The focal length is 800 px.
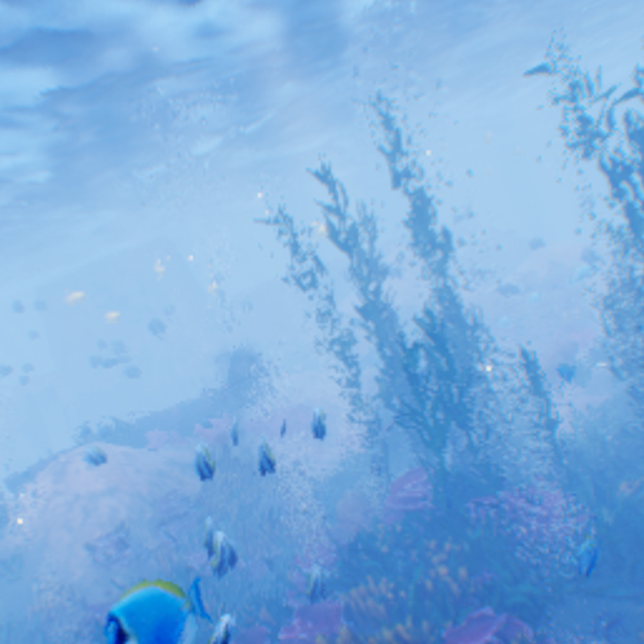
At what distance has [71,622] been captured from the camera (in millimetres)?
17581

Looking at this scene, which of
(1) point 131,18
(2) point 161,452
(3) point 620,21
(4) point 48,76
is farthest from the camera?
(3) point 620,21

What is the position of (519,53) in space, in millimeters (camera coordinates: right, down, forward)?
(8884, -12048, 39585)

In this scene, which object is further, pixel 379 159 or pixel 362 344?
pixel 379 159

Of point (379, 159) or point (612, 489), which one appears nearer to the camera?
point (612, 489)

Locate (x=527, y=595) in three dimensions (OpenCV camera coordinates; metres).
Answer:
(2.85, 3.88, 11.20)

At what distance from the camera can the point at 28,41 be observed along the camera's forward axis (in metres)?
17.0

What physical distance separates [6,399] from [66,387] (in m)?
3.88

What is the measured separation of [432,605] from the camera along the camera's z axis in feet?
36.3

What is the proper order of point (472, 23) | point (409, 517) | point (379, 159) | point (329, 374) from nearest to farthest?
1. point (409, 517)
2. point (472, 23)
3. point (329, 374)
4. point (379, 159)

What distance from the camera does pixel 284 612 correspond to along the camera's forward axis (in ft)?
47.3

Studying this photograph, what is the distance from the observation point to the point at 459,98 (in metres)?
46.7

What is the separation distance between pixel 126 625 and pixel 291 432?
25.0 metres

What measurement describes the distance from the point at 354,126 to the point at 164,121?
1715 cm

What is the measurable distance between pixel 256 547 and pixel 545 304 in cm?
1807

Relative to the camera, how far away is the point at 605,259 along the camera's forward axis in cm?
3712

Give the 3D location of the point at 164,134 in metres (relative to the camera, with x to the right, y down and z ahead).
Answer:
(-5.79, -6.60, 29.35)

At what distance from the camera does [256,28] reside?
71.5ft

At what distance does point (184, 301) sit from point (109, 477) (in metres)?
27.8

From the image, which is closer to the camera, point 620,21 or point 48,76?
point 48,76

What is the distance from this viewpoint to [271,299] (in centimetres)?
4721

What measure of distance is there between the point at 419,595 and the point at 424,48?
931 inches

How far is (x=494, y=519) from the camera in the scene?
13.8 metres
